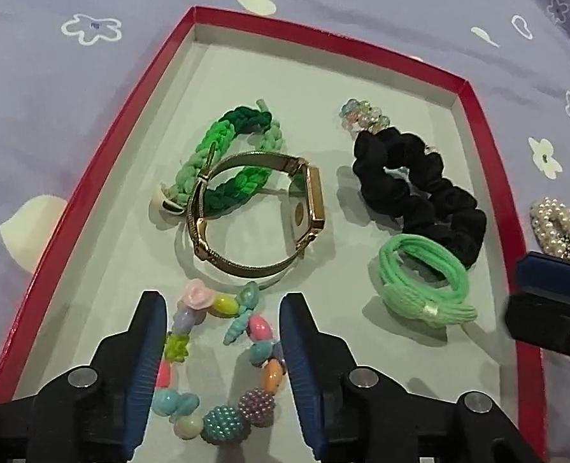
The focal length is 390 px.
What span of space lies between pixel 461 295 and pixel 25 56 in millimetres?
274

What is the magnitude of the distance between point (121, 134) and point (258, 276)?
0.092 metres

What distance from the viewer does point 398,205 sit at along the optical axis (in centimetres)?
19.0

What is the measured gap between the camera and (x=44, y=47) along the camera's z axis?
19.3 centimetres

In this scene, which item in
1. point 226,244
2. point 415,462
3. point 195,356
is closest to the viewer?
point 415,462

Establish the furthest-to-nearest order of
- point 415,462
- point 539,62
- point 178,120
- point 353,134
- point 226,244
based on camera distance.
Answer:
point 539,62, point 353,134, point 178,120, point 226,244, point 415,462

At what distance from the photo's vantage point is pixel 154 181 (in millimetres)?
179

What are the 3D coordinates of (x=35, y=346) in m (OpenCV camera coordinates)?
(-0.089, 0.044, 0.118)

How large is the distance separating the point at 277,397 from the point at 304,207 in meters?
0.080

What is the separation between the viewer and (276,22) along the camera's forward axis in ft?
0.794

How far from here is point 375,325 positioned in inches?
6.71

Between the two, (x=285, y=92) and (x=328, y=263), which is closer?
(x=328, y=263)

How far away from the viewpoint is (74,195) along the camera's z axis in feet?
0.450

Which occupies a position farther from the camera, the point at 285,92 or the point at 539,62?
the point at 539,62

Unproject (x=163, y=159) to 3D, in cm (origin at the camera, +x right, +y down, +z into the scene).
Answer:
(-6.0, -3.6, 18.7)

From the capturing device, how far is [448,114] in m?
0.271

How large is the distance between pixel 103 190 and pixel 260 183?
74 millimetres

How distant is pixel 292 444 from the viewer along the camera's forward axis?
0.443 feet

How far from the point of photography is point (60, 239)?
0.428 feet

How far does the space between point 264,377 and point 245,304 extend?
3.1 centimetres

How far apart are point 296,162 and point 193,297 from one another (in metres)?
0.076

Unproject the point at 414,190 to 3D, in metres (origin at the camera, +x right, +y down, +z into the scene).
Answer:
(0.072, -0.022, 0.208)
